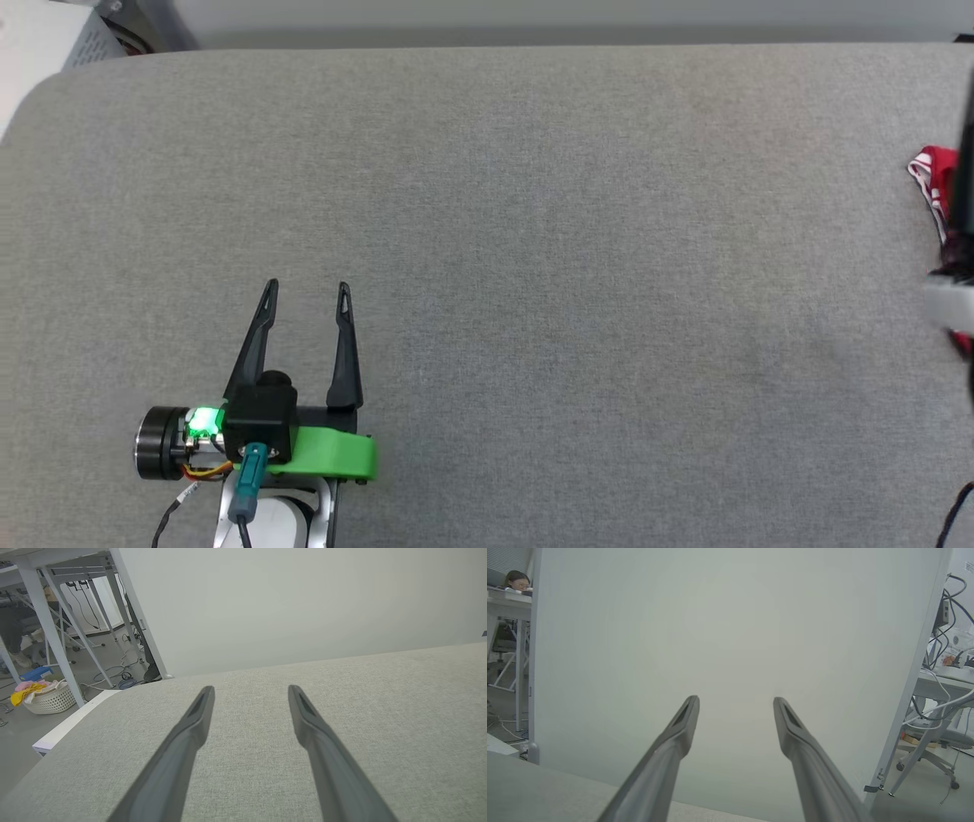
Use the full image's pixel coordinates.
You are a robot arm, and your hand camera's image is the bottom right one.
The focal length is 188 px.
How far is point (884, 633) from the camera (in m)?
0.483
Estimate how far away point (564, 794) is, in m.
0.351
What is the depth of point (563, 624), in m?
0.609
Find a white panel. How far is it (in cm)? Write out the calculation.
Location: (714, 643)
Edge pixels: (534, 685), (914, 685)
Size in the image = 914 - 534 = 380 px
Real size ≈ 118.0 cm
Depth = focal length * real size / size in the image = 188 * 118.0 / 380 = 58.4 cm
